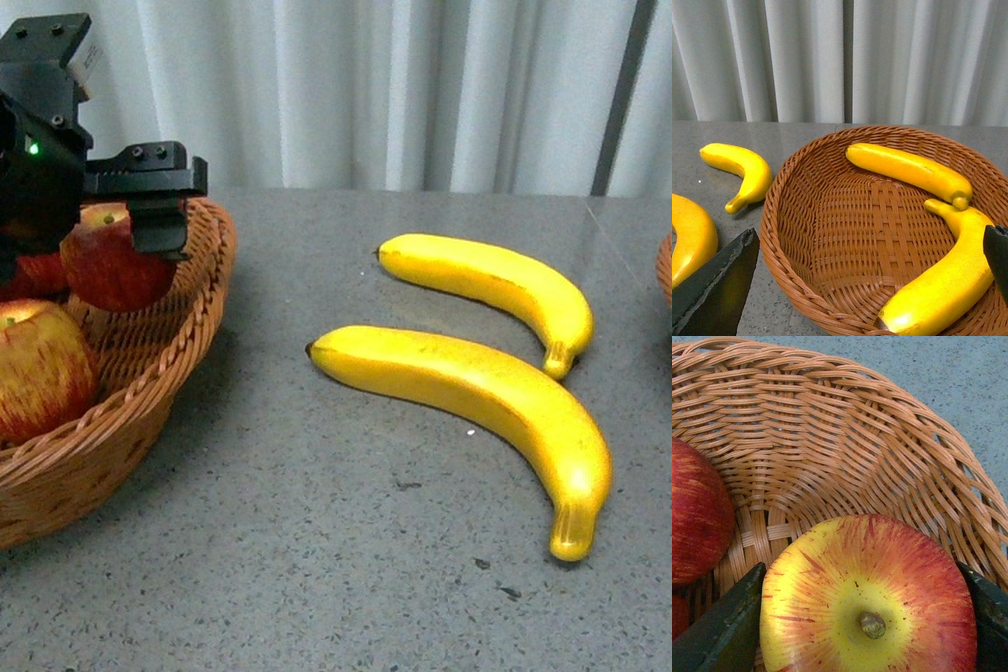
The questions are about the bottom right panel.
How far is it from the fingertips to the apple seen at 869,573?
My estimate: 25 millimetres.
